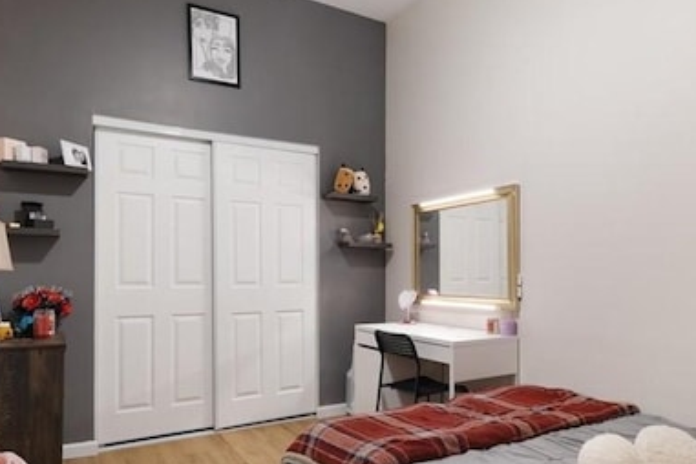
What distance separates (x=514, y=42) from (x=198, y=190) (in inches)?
86.2

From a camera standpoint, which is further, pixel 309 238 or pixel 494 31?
pixel 309 238

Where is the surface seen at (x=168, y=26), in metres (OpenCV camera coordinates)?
(-1.14, -1.30, 3.65)

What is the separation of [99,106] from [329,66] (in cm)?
165

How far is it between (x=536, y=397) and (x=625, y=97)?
146 cm

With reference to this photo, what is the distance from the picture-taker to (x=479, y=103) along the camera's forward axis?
3.40m

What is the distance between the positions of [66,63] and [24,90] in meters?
0.29

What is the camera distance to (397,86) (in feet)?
14.0

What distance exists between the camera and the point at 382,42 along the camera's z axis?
446 centimetres

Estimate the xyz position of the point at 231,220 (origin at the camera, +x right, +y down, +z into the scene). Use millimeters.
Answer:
(-791, -64, 3700)

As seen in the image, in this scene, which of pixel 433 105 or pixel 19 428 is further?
pixel 433 105

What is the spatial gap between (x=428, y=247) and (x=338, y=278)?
751mm

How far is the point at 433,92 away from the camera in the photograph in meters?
3.84

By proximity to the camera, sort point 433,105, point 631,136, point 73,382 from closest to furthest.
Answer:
point 631,136, point 73,382, point 433,105

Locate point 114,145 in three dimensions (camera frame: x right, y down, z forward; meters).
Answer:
(-1.42, -0.51, 3.42)

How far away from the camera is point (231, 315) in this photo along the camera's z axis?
11.9 feet

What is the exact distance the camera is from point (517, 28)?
10.3 feet

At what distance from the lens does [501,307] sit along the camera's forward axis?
10.2ft

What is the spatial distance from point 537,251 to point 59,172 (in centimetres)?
277

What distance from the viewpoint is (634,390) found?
2.30 metres

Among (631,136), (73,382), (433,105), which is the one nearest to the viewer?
(631,136)

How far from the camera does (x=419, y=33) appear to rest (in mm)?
4055

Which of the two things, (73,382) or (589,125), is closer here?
(589,125)
